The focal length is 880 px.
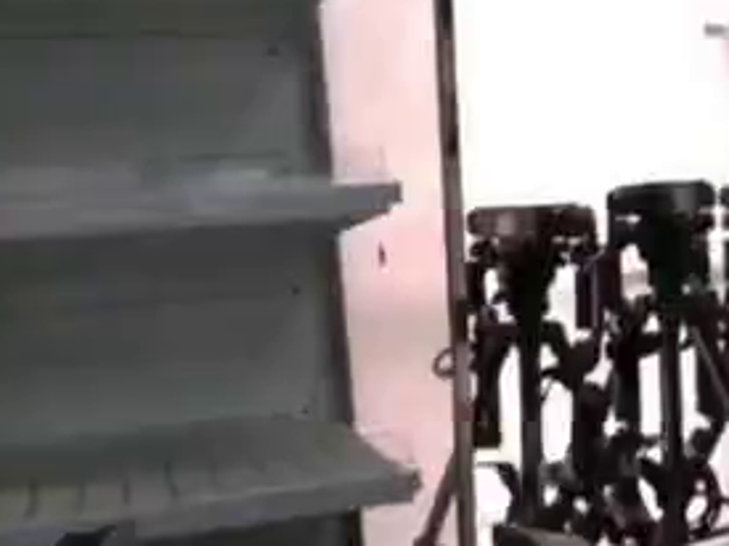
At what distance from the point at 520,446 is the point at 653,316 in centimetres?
31.4

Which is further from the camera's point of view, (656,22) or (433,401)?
(656,22)

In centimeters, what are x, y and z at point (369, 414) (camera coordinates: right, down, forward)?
(0.5, 24.2, 148.7)

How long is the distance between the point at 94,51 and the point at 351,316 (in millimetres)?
590

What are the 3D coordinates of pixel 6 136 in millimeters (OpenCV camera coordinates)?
(-552, -211, 1306)

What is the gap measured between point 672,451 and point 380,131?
73.3 centimetres

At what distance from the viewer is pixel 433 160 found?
5.485 ft

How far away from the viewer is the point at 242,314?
4.545 feet

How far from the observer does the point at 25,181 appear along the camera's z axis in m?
1.318

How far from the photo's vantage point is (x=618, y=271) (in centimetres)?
132.9

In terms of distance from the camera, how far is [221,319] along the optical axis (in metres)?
1.374

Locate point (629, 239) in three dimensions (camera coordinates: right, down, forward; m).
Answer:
(0.385, -0.047, 1.349)

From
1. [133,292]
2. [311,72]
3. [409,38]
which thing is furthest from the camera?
[409,38]

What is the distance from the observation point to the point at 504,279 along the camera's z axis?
1324 mm

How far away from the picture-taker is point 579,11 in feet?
6.052

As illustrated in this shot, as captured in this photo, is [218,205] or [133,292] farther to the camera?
[133,292]

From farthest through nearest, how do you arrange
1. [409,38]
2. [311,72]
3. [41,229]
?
1. [409,38]
2. [311,72]
3. [41,229]

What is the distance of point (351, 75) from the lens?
1.602m

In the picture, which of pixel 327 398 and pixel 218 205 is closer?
pixel 218 205

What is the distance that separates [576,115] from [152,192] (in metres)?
1.104

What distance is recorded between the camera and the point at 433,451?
1.517 meters

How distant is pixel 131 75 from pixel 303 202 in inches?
19.51

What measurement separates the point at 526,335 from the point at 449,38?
1.599ft
